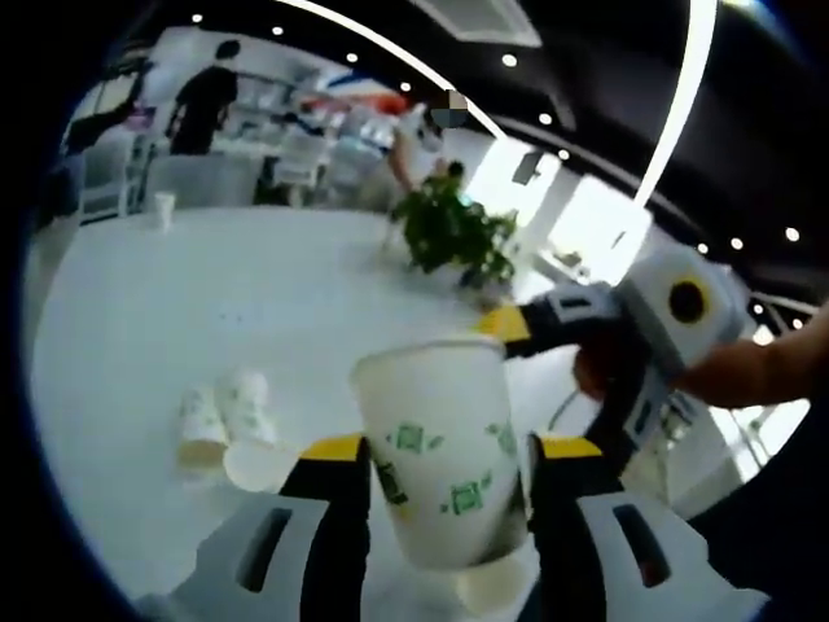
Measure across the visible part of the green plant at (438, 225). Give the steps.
Physical span ≈ 35.8 cm
Opposite edges: (398, 205), (512, 264)
Span in the image = √((512 - 398)² + (264 - 205)²) = 128 px
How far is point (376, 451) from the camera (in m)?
0.094
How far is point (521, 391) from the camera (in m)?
0.573
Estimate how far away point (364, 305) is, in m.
0.583
